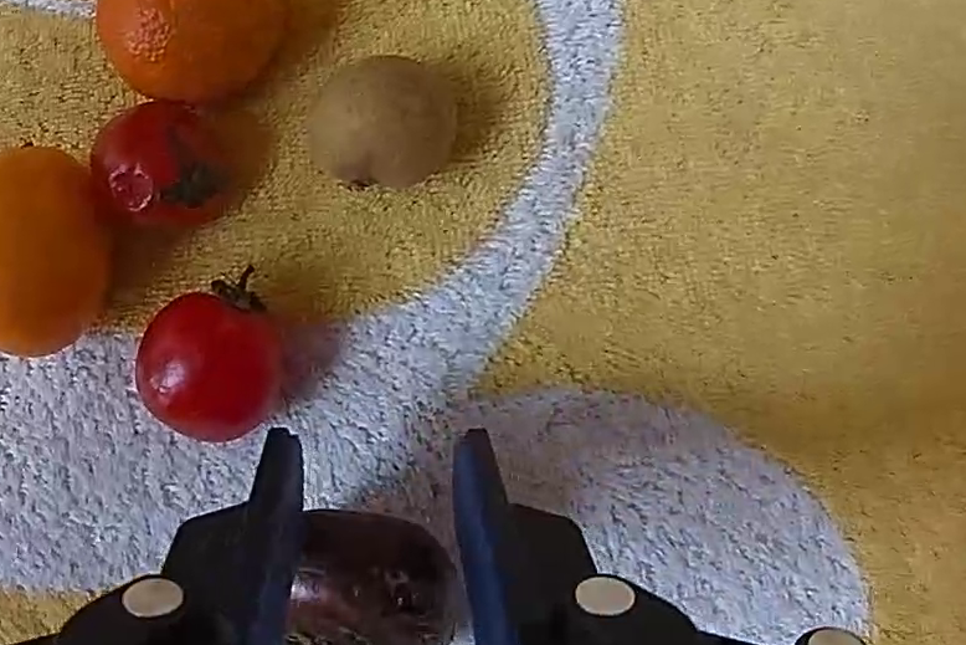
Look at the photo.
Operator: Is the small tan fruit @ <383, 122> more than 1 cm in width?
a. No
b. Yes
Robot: b
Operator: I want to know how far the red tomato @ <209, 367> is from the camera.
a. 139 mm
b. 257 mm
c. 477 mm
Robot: a
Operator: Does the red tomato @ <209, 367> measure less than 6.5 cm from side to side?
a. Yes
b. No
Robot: a
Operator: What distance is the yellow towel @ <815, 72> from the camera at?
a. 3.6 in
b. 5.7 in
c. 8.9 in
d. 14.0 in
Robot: b
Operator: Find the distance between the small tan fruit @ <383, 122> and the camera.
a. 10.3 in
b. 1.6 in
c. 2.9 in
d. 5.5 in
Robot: d
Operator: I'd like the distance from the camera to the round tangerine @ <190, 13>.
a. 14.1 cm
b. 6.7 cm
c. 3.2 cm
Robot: a
